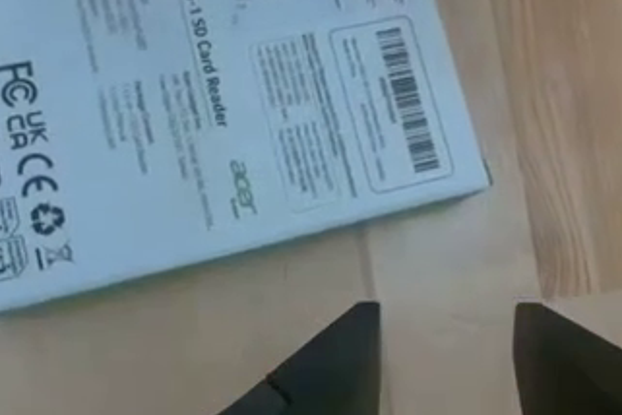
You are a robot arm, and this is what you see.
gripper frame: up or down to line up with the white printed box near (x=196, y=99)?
It's up in the gripper's frame.
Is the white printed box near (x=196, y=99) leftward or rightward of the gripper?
Pretty sure it's left.
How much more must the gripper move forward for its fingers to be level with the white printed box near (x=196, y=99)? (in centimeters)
4.6 cm along the approach axis.
